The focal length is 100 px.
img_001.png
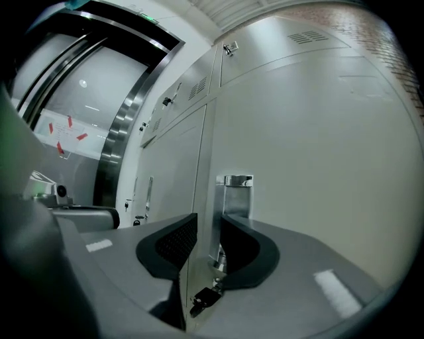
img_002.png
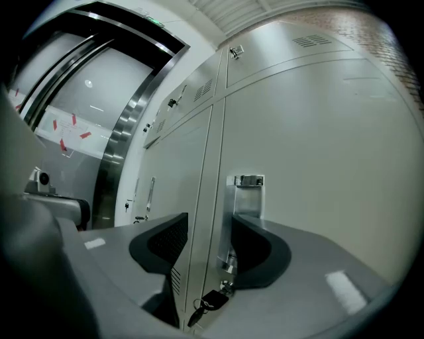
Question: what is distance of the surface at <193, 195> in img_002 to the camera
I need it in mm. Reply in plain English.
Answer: The depth is 144 mm.

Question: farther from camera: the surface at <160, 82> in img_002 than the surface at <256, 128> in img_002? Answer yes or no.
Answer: Yes.

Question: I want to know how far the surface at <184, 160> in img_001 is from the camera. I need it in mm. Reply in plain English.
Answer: The camera is 186 mm from the surface at <184, 160> in img_001.

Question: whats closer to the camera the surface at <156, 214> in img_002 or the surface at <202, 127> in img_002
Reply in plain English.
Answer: The surface at <202, 127> in img_002.

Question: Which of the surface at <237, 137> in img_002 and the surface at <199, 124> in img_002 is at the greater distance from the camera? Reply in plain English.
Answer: I think the surface at <199, 124> in img_002.

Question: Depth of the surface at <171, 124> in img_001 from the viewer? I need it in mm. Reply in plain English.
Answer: 297 mm or so.

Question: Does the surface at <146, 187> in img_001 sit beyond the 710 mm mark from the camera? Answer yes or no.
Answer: No.

